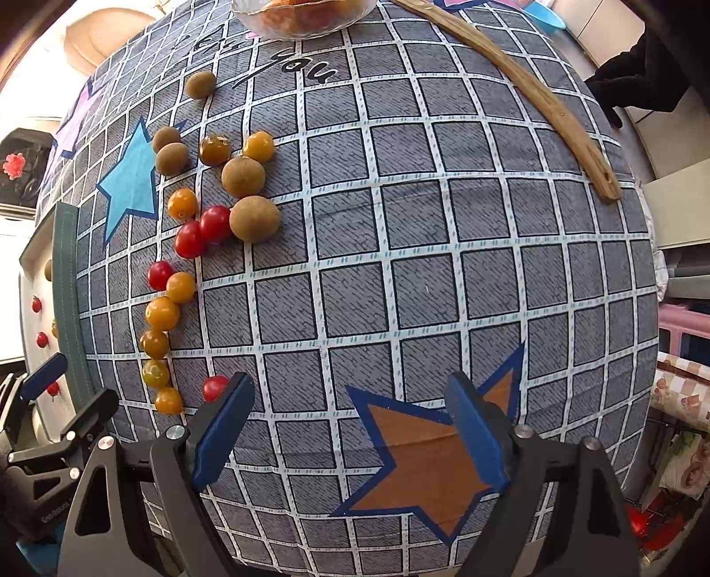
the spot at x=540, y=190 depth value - 5.2 in
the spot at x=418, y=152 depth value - 5.6 in
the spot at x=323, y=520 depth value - 6.1 in
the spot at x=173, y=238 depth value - 6.4 in
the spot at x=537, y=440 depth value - 2.4 in
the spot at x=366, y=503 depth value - 6.0 in
